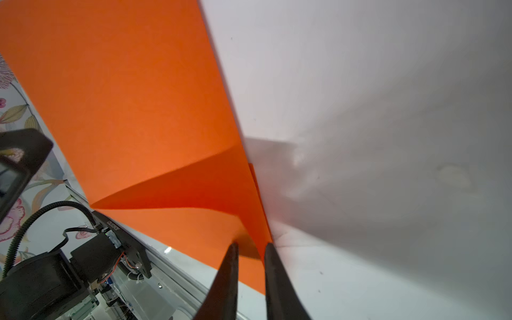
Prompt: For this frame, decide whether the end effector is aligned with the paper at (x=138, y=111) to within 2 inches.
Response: no

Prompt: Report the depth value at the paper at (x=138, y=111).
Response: about 4.0 inches

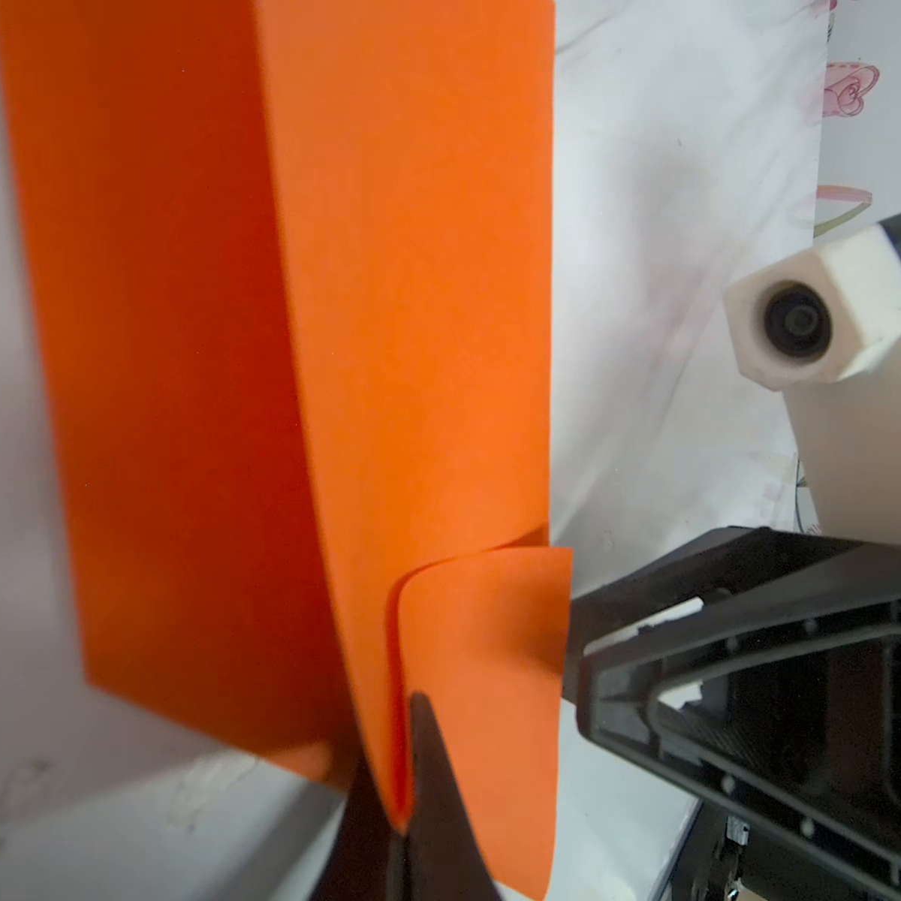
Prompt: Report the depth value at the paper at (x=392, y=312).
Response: about 3.1 inches

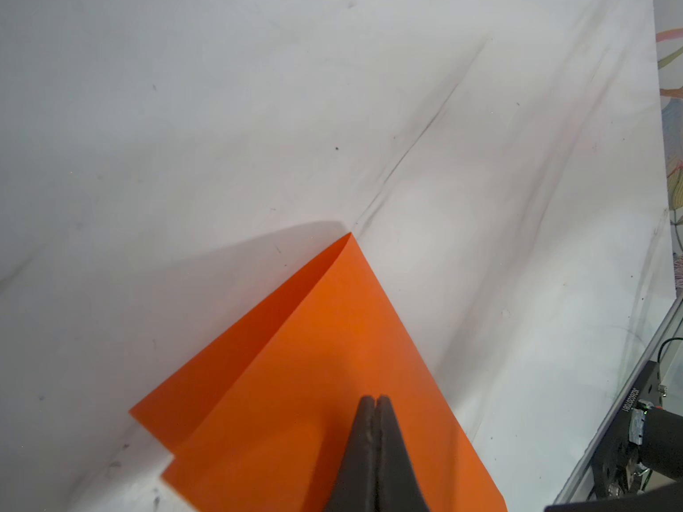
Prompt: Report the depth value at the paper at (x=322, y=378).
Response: about 4.4 inches

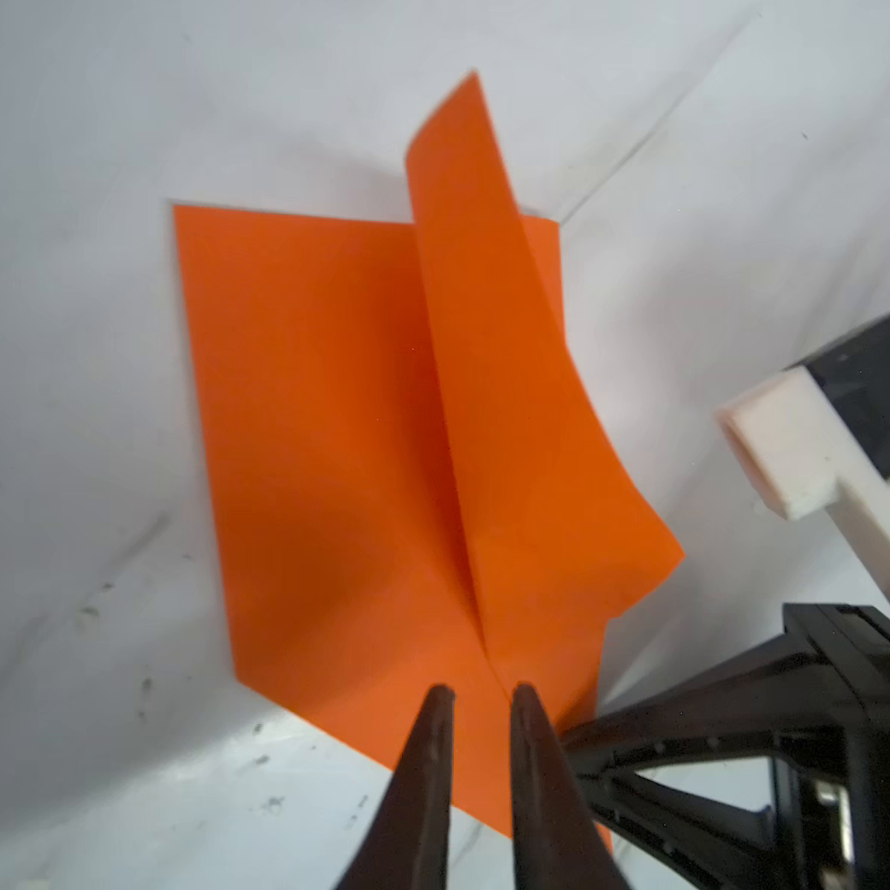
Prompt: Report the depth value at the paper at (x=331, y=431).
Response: about 4.8 inches

